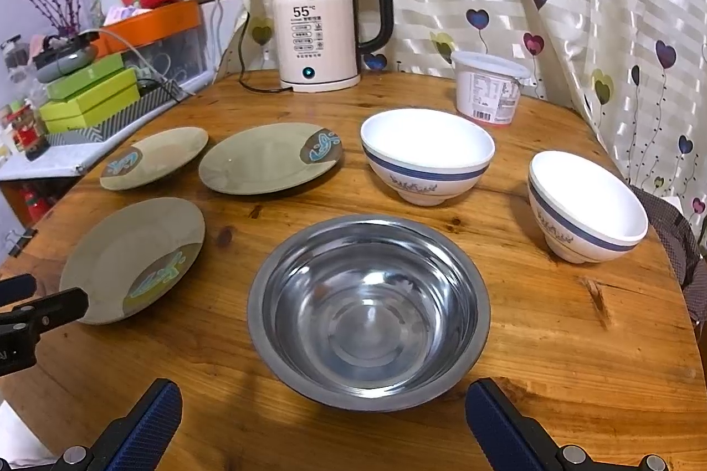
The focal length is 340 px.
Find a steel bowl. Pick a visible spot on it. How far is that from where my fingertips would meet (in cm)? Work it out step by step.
Where the fingertips would meet: at (324, 376), depth ~ 12.9 cm
Steel bowl: at (369, 312), depth ~ 21.1 cm
Ahead = object depth - fingertip depth = 21.1 - 12.9 = 8.2 cm
Right of the fingertips ~ 2.9 cm
Down from the fingertips ~ -1.8 cm
Total distance = sqrt(ahead**2 + right**2 + down**2) = sqrt(8.2**2 + 2.9**2 + (-1.8)**2) = 8.9 cm
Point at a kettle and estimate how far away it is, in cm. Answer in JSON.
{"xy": [314, 5], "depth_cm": 39.3}
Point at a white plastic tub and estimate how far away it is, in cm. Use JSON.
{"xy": [489, 80], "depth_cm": 34.5}
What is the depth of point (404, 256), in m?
0.212
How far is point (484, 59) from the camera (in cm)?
36.5
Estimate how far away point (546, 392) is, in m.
0.165
